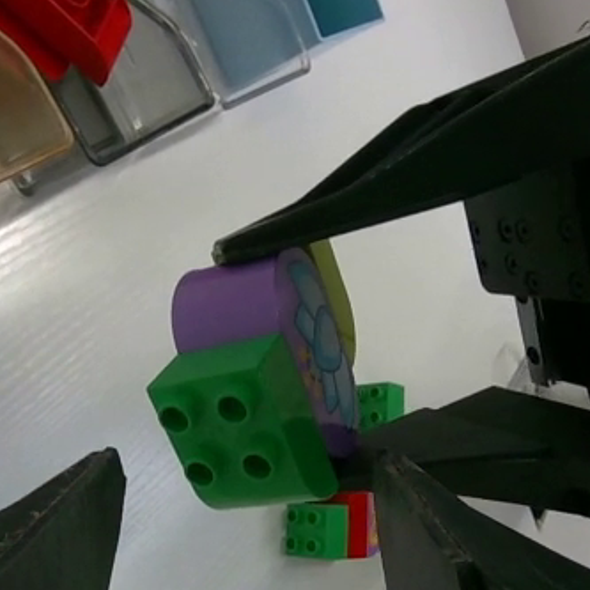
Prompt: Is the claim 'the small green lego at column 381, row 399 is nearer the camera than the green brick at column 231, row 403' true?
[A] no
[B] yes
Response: A

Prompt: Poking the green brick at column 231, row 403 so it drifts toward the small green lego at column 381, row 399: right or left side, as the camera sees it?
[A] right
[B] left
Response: B

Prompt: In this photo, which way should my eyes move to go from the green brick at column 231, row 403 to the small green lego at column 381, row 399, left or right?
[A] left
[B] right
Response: B

